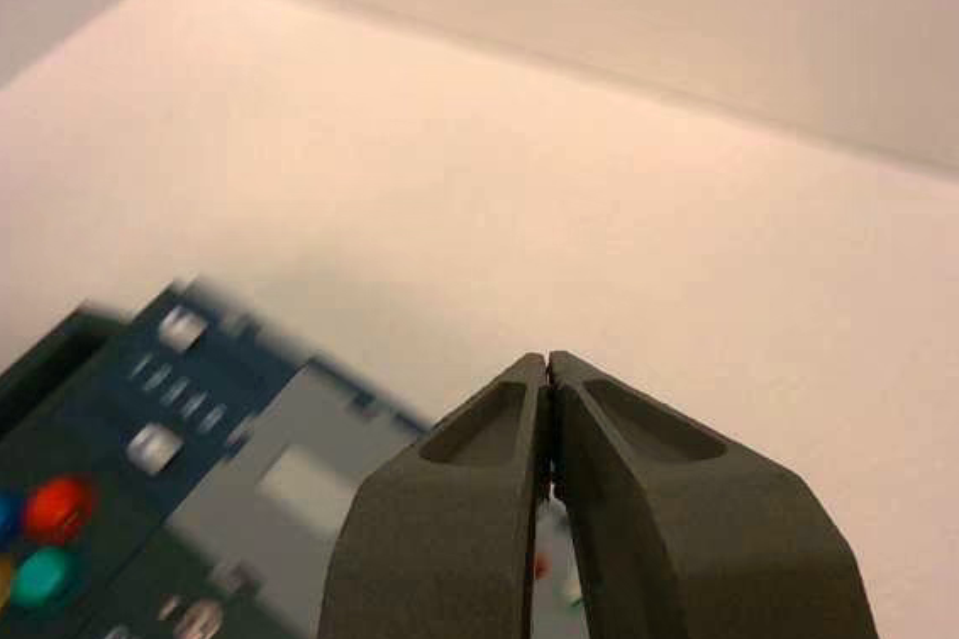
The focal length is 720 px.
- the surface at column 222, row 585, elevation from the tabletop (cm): 9
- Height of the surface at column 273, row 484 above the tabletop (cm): 9
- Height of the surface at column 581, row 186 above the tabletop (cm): 0
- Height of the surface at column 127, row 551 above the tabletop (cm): 9
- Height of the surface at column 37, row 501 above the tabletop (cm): 10
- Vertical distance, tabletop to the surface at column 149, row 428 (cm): 9
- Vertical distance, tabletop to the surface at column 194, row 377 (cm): 9
